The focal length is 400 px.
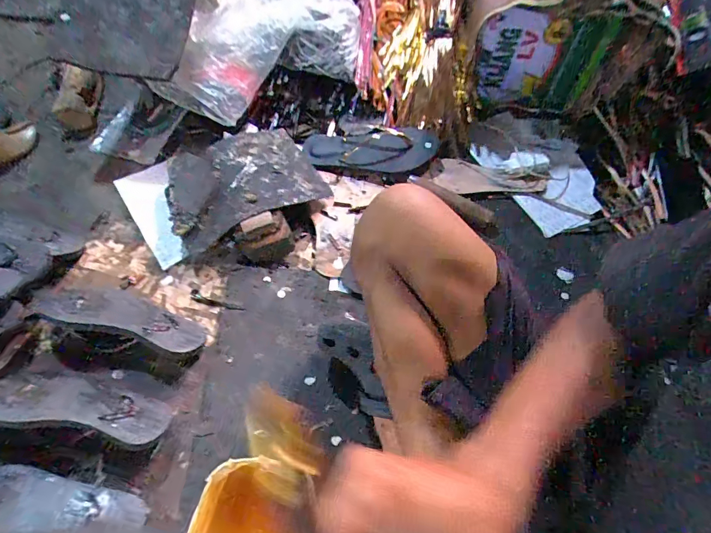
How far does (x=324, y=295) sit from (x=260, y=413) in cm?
19.3

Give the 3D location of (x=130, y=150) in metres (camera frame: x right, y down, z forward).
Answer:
(-0.454, -0.235, 0.802)

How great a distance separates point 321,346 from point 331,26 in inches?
25.16

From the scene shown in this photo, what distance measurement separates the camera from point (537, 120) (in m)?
0.79

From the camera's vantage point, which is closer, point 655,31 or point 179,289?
point 179,289

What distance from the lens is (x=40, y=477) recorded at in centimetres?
48.1

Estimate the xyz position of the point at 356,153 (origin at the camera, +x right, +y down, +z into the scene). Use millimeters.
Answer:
(2, -214, 751)

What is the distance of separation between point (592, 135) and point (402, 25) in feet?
1.47

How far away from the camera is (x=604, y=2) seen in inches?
26.07

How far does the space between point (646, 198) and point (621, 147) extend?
11.2cm

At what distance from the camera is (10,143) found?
77.3cm

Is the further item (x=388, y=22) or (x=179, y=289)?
(x=388, y=22)

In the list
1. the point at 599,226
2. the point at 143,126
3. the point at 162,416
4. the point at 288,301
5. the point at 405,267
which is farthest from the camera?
the point at 143,126

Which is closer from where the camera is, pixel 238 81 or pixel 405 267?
pixel 405 267

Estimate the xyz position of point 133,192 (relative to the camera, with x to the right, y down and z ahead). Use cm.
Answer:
(-40.6, -13.5, 72.8)

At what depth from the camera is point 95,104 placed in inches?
32.60

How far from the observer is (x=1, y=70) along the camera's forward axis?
29.99 inches

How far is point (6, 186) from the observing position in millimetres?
714

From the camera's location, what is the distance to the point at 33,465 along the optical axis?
0.49m

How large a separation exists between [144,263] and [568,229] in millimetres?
724

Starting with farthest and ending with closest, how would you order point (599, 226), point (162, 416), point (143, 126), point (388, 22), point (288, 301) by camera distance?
point (388, 22) > point (143, 126) > point (599, 226) > point (288, 301) > point (162, 416)

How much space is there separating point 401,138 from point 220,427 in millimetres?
559

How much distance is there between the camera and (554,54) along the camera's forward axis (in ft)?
2.47
